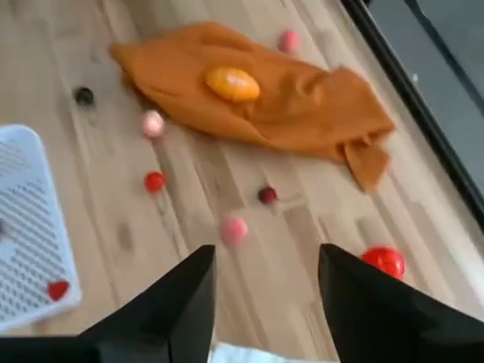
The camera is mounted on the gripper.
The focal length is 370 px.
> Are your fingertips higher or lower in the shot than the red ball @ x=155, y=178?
lower
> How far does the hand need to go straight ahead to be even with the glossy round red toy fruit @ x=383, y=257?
about 30 cm
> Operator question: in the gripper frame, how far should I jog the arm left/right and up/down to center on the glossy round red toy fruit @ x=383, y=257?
right 17 cm and down 17 cm
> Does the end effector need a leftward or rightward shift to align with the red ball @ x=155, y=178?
left
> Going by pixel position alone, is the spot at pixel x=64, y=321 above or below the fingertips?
below
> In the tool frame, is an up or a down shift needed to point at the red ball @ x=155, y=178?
down
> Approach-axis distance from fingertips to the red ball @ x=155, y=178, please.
about 34 cm
